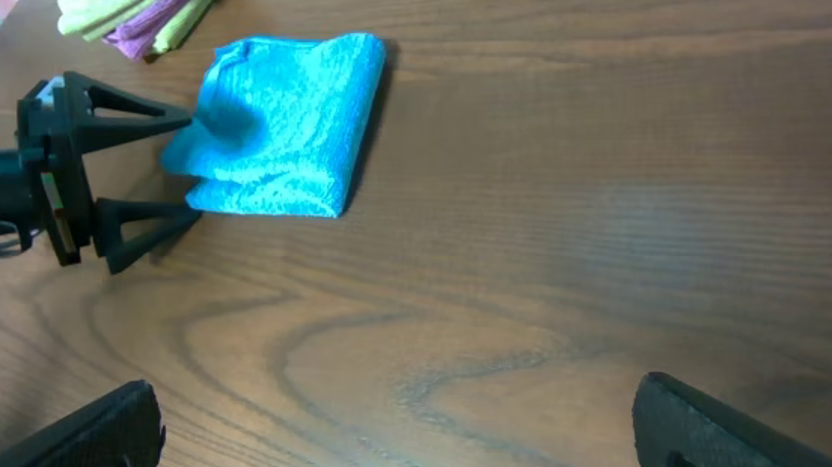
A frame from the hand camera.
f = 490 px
How deep is the blue cloth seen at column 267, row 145 relative to the fingertips, in the gripper's pointing direction?
=> 28.6 centimeters from the fingertips.
My fingers vs the blue cloth: how far apart, left to right?
=> My estimate is 9.0 centimeters to the left.
